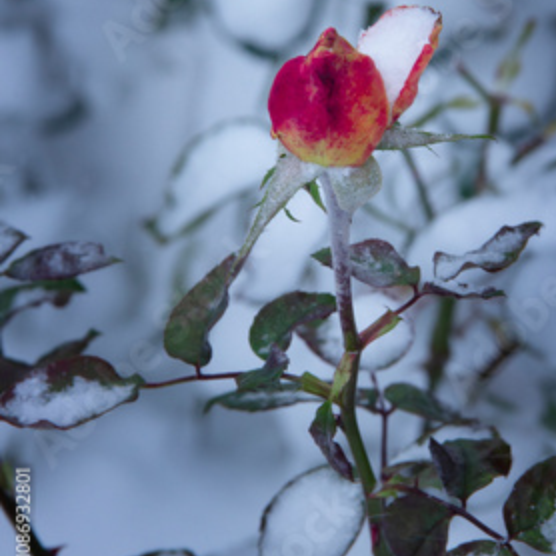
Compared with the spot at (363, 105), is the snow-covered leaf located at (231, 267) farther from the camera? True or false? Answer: true
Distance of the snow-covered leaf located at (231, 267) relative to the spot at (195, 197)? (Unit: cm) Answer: 15.9
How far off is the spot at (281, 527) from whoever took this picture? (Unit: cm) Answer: 34.8
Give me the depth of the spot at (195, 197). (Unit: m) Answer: 0.485
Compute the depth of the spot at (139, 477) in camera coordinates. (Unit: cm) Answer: 51.7
